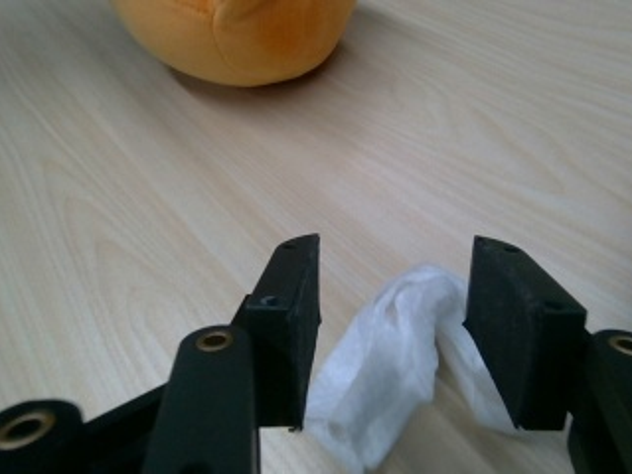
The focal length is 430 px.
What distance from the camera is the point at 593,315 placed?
0.15m

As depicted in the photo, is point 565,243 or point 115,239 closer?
point 565,243

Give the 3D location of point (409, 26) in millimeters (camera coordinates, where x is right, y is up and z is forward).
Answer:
(62, 138, 277)

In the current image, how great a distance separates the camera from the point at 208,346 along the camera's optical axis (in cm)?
6.9

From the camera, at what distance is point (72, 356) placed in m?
0.19

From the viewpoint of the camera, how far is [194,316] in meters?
0.18

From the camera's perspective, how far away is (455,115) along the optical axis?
0.22 m

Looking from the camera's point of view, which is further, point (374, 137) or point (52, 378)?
point (374, 137)

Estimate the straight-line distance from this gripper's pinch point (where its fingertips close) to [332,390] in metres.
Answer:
0.06

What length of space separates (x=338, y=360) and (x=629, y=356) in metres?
0.11

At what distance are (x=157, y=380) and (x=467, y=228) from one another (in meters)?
0.14

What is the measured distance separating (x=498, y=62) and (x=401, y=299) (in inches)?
6.86

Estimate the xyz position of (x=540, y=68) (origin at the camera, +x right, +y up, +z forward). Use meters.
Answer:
(0.127, 0.096, 0.231)

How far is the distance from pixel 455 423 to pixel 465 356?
0.02 metres

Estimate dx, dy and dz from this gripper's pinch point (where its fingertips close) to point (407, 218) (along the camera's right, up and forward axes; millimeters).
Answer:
(23, 15, 81)

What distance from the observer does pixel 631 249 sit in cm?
16.1

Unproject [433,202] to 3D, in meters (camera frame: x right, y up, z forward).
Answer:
(0.054, 0.016, 0.194)

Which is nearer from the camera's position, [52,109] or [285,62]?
[285,62]

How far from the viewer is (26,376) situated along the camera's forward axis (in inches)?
7.30

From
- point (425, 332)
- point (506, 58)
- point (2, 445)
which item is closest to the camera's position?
point (2, 445)

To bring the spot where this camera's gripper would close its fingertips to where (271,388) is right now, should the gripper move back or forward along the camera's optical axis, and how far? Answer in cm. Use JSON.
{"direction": "back", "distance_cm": 3.4}

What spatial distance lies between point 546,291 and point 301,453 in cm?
10.8

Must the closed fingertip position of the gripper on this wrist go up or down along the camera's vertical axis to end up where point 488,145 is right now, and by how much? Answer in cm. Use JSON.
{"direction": "up", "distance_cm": 5.2}

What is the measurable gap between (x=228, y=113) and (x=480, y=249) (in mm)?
202

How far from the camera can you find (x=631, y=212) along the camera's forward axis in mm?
171

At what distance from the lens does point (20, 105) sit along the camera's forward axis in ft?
1.01

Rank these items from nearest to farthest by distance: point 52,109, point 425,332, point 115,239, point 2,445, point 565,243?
point 2,445, point 425,332, point 565,243, point 115,239, point 52,109
